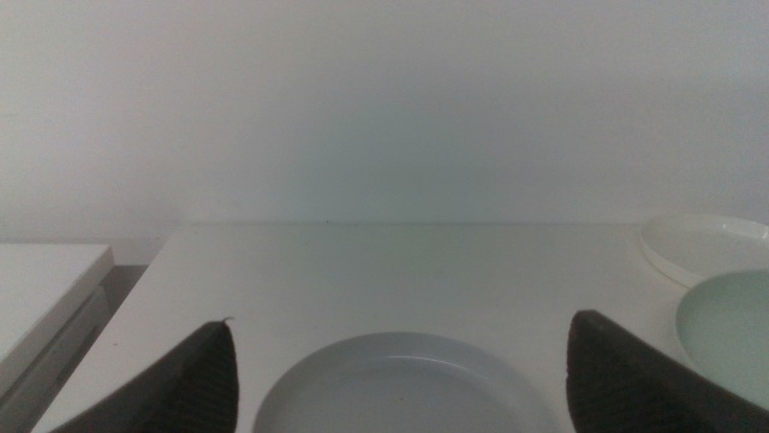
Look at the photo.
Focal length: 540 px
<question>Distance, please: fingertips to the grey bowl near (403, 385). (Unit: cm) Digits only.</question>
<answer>28.2</answer>
